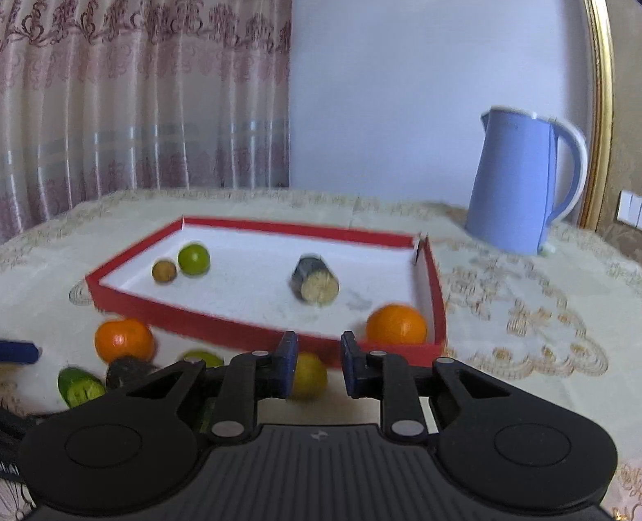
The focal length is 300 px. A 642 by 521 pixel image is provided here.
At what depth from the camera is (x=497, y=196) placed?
42.4 cm

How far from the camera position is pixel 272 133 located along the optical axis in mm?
1318

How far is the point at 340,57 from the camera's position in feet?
3.470

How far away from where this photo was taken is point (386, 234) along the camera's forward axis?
13.84 inches

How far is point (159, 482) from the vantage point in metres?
0.036

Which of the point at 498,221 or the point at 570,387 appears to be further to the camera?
the point at 498,221

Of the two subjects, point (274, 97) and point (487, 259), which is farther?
point (274, 97)

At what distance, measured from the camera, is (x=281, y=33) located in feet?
3.688

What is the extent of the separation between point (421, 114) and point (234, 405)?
3.788 feet

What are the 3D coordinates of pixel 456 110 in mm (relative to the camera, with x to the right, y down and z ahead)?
(478, -533, 913)

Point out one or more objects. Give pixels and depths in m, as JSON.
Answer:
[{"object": "orange", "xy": [397, 324], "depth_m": 0.195}, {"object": "yellow-green fruit", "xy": [309, 376], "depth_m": 0.172}, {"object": "blue kettle", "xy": [522, 178], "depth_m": 0.390}, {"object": "red tray", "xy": [223, 321], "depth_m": 0.200}]

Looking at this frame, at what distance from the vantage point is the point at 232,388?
72mm

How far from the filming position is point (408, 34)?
2.872 feet

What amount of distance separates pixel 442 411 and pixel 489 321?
0.229m

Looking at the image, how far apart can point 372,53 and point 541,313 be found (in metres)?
1.120

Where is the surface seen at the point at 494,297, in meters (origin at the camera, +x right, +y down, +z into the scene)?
(0.192, 0.040, 0.299)

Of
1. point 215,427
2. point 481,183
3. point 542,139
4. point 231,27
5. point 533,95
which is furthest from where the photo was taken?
point 231,27

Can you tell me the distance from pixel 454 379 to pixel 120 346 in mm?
198
